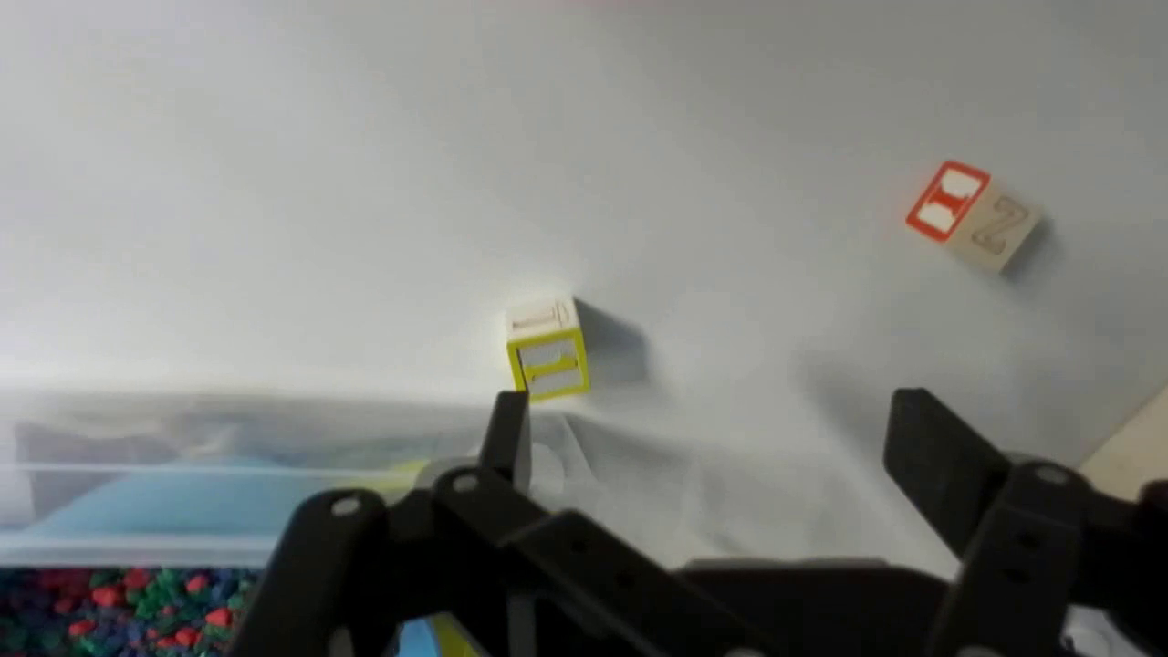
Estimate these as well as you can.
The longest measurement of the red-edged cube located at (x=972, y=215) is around 4.5 cm.
